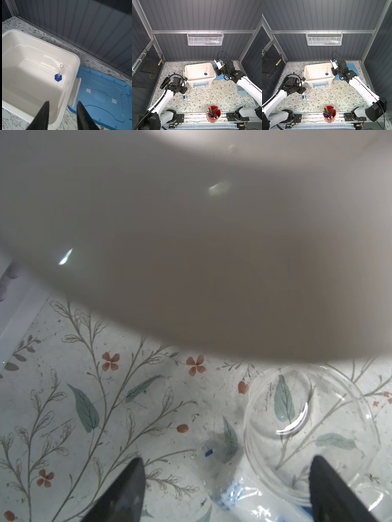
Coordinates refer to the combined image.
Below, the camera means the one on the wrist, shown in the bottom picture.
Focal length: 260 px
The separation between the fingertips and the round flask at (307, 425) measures 10.6 centimeters.
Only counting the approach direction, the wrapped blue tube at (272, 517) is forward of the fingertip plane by 2.5 centimeters.
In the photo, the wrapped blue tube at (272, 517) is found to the right of the gripper.
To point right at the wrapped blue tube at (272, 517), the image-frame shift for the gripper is down.
